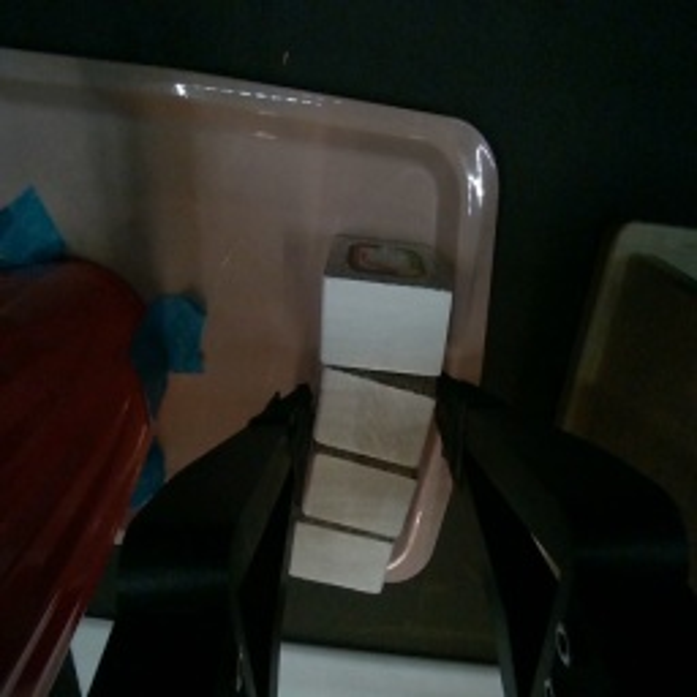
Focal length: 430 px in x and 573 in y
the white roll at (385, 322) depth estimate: 12.5 centimetres
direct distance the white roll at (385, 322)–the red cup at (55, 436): 8.8 centimetres
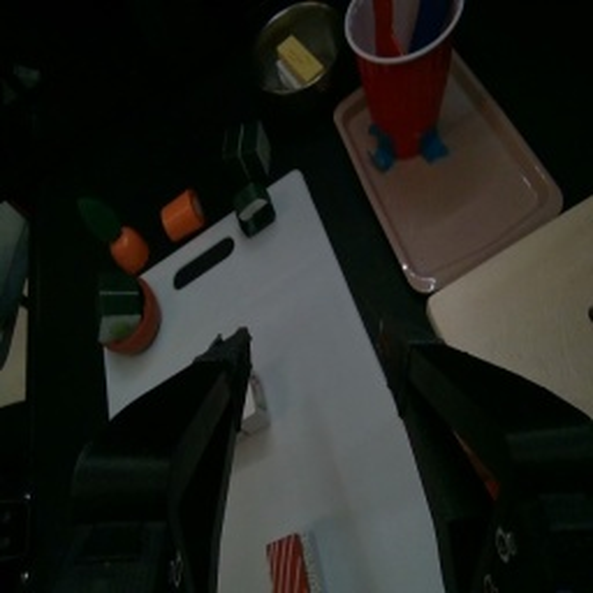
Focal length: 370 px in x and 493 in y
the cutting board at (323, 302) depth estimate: 36.7 centimetres
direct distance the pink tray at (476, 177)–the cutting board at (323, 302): 18.1 centimetres
